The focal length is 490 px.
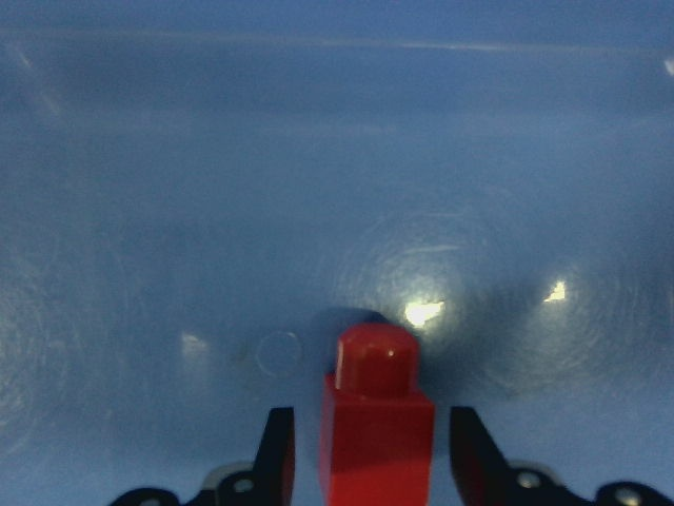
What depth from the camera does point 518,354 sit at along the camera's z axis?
19.2cm

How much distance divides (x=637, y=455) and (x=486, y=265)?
0.105 meters

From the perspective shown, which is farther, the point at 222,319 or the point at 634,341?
the point at 634,341

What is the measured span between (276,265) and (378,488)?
3.18 inches

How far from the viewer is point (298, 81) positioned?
172mm

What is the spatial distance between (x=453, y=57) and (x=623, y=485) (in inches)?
5.64

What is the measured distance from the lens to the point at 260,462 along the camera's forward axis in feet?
0.401

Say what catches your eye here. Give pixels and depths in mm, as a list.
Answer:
- red block (377, 422): 143 mm
- tray floor (316, 189): 177 mm

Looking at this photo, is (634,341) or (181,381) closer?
(181,381)

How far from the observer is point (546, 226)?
189 millimetres

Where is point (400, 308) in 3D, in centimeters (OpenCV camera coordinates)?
(2.3, 2.0, 18.4)

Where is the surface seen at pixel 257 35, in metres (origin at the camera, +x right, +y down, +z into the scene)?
(-0.028, -0.075, 0.166)

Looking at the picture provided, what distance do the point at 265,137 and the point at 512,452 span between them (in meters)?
0.154

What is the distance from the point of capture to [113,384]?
0.563ft

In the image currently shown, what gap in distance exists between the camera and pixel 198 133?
170mm

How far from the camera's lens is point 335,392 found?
0.491 feet

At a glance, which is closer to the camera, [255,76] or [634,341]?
[255,76]

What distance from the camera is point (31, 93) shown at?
0.161 metres
